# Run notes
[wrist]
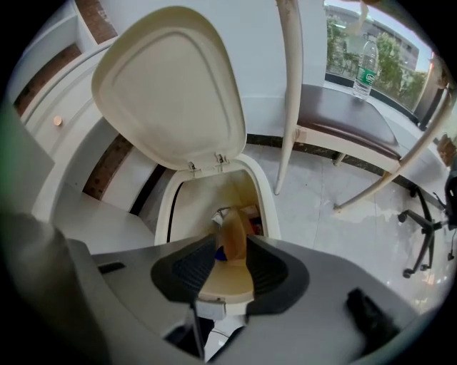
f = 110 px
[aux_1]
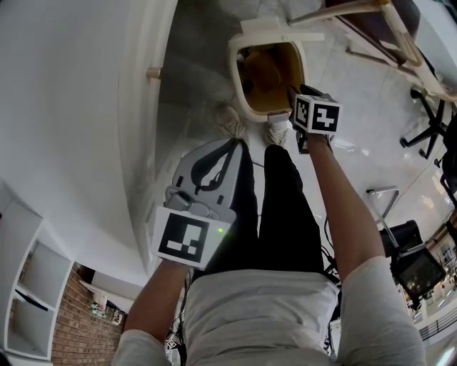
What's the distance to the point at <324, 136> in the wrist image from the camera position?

17.9 centimetres

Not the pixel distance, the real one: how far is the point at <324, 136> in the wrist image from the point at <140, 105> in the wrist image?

33.2 centimetres

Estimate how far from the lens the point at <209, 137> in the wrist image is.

16.8 centimetres

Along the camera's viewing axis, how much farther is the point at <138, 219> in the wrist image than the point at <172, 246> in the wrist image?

61.5 centimetres

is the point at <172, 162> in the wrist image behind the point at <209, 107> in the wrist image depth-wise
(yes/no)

Yes

